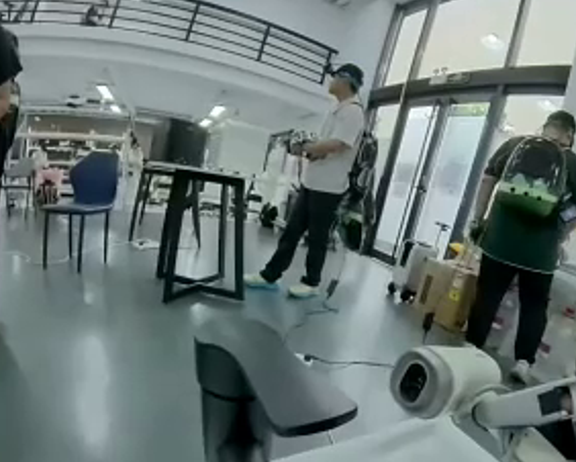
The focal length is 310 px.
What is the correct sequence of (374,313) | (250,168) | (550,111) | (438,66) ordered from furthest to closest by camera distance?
(438,66) → (550,111) → (374,313) → (250,168)

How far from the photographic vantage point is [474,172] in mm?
3129

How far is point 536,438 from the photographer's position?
0.532 feet

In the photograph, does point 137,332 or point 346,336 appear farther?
point 346,336

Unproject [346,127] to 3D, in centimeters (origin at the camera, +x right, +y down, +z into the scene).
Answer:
(34.0, -65.9, 199.4)

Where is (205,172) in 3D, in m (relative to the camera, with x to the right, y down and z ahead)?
(-0.414, -0.298, 1.659)

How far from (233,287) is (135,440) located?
1.402m

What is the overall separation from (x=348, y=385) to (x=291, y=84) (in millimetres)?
5761

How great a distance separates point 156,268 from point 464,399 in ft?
7.861

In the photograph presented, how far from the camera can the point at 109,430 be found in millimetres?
772

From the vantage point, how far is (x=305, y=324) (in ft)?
5.678

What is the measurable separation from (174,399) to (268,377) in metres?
1.060

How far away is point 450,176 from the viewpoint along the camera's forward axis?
11.422 feet

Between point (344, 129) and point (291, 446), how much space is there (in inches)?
70.72

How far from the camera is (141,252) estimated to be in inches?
106.41

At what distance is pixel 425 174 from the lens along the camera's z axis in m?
3.821

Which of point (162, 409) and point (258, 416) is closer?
point (258, 416)

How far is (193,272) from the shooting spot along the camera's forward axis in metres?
2.383

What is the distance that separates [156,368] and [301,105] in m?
5.774

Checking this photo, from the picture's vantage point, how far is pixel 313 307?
6.676ft

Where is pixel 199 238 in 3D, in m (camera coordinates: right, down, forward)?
(-0.896, 0.052, 3.273)

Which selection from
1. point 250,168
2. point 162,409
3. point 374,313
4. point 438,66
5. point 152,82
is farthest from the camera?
point 152,82

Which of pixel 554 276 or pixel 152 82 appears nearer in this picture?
pixel 554 276
